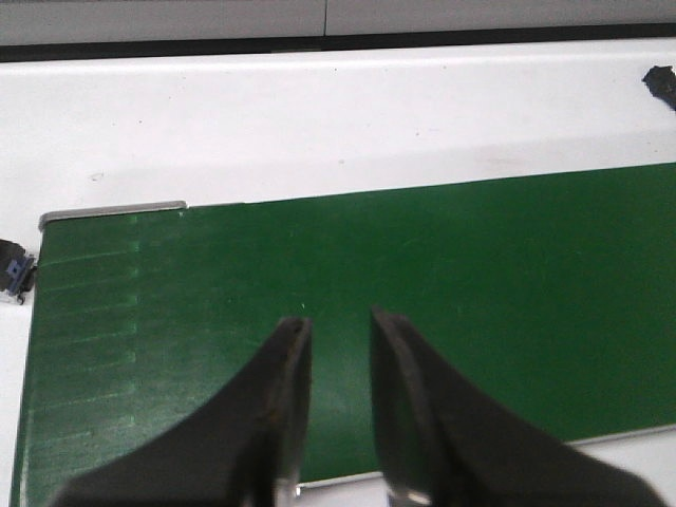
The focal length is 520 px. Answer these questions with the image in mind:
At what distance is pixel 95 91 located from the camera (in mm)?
423

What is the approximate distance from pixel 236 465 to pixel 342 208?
0.815 ft

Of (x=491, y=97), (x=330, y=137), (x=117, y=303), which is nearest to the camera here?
(x=117, y=303)

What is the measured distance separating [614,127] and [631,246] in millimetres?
173

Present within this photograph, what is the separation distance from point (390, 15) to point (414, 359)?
40.3 centimetres

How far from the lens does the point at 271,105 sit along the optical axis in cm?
42.8

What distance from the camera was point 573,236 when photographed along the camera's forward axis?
30.6 centimetres

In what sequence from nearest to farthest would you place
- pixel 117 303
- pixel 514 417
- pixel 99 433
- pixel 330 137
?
1. pixel 514 417
2. pixel 99 433
3. pixel 117 303
4. pixel 330 137

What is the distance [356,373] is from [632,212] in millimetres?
195

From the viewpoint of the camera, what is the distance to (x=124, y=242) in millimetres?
288

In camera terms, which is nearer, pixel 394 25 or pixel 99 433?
pixel 99 433

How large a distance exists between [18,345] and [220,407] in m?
0.314

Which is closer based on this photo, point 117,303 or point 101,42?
point 117,303

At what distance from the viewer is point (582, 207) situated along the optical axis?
31.5 centimetres

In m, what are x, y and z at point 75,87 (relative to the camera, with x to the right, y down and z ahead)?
(-0.214, -0.116, 0.424)

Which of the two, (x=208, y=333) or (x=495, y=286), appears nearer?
(x=208, y=333)

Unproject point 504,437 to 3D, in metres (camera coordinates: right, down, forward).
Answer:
(0.022, 0.028, 0.070)

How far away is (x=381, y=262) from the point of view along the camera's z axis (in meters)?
0.292

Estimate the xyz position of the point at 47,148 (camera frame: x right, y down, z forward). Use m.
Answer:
(-0.221, -0.062, 0.395)

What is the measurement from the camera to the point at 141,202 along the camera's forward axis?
14.90 inches

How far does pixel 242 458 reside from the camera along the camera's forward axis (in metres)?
0.064

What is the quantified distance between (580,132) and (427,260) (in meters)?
0.225

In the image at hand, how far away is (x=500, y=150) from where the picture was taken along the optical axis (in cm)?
41.9
